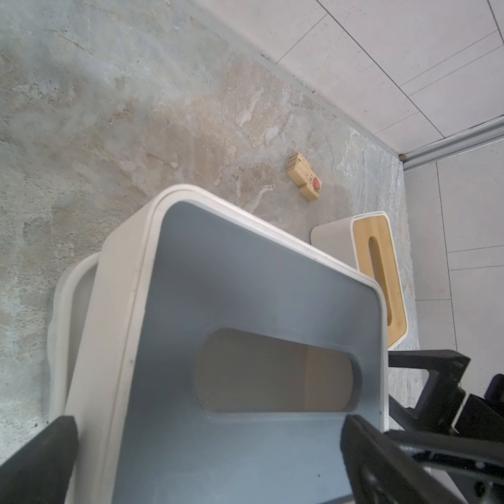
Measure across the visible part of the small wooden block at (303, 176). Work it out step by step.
Physical size ≈ 6.7 cm
Opposite edges: (290, 157), (318, 197)
Size in the image = √((318 - 290)² + (197 - 157)²) = 49 px
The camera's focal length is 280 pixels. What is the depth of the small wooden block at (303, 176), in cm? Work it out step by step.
Distance from the camera = focal length · physical size / size in the image = 280 · 6.7 / 49 = 38.3 cm
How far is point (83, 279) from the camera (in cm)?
13.7
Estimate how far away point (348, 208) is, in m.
0.475
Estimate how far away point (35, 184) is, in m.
0.205
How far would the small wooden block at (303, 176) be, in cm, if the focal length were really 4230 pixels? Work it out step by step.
Distance from the camera = focal length · physical size / size in the image = 4230 · 6.7 / 49 = 578.4 cm
